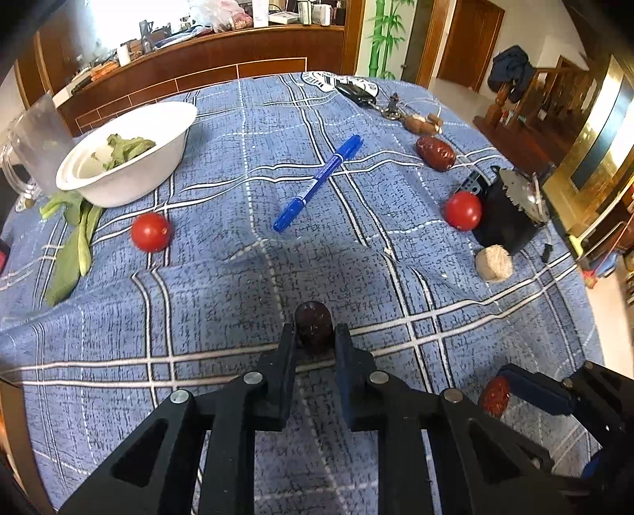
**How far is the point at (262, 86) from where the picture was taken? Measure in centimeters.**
Roughly 28.2 centimeters

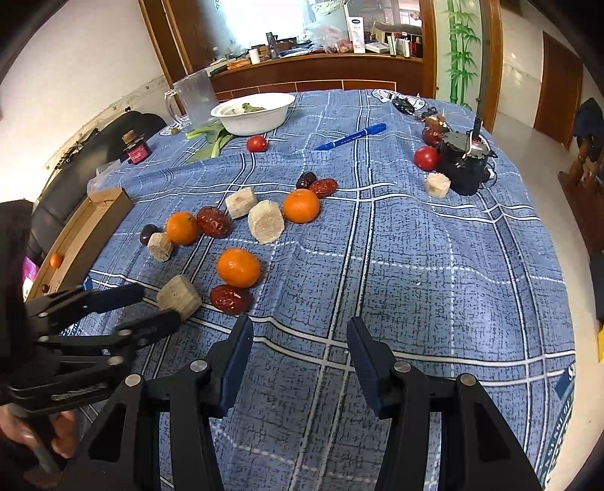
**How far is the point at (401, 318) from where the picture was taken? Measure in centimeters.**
Roughly 14.6 centimeters

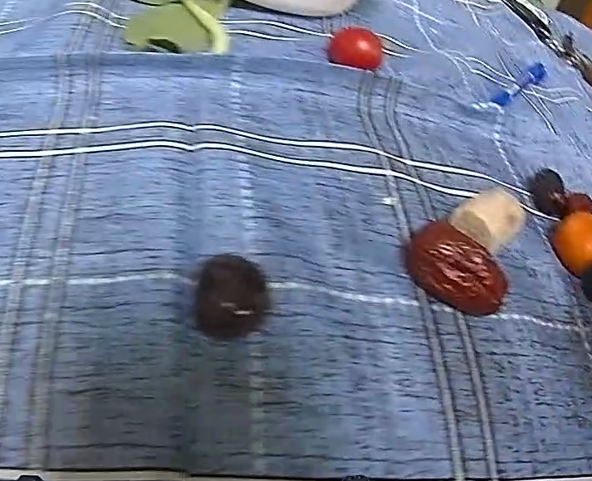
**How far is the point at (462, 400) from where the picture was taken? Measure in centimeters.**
Roughly 17.2 centimeters

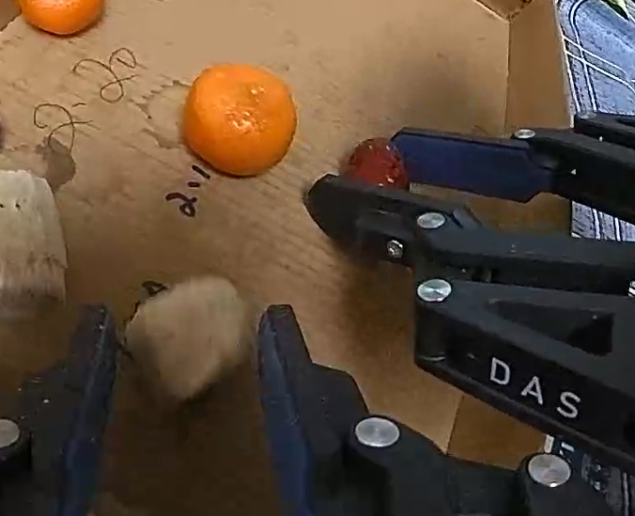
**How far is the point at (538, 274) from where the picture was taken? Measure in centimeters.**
Roughly 11.8 centimeters

